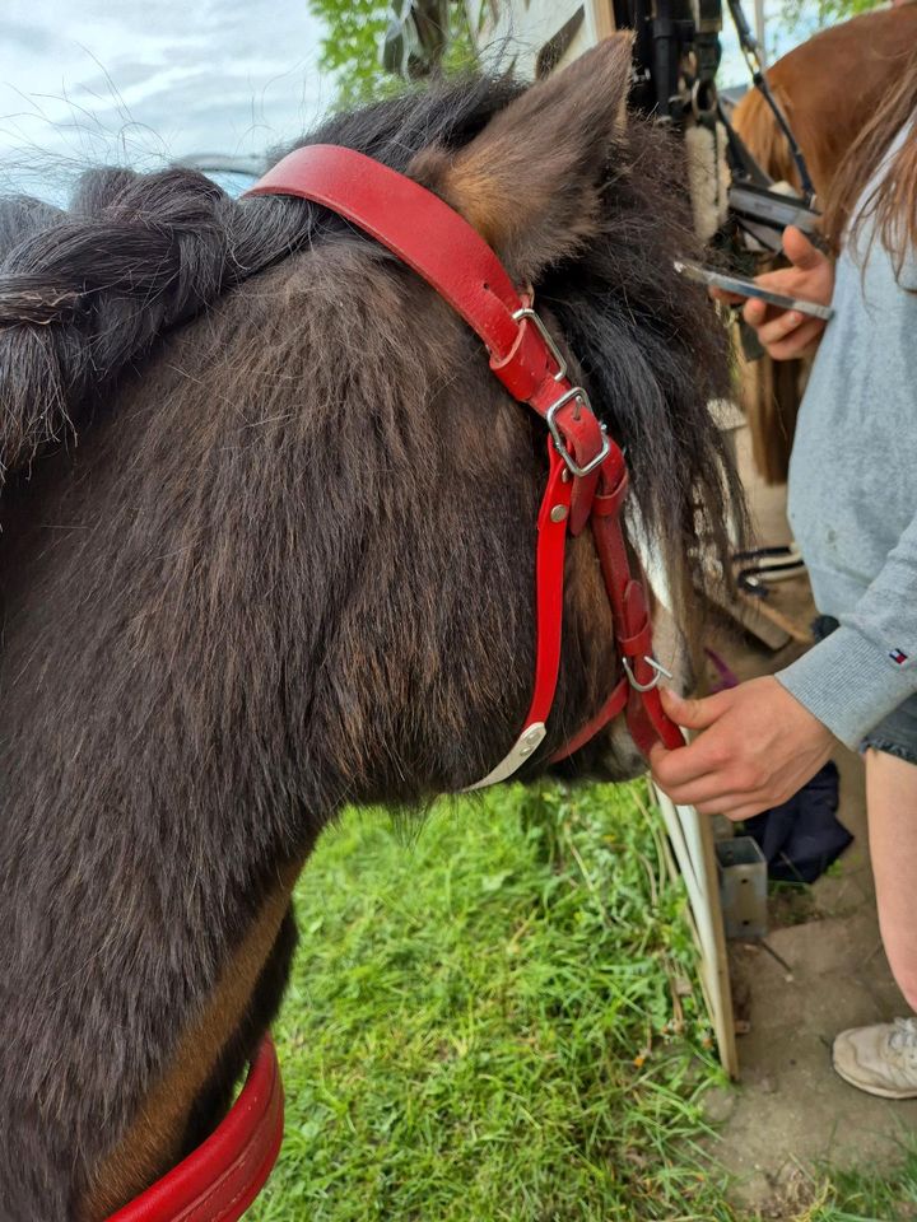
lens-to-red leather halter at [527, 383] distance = 0.593 m
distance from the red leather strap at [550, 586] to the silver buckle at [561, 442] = 0.079 m
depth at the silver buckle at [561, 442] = 0.601 m
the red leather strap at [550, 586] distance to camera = 0.615 m
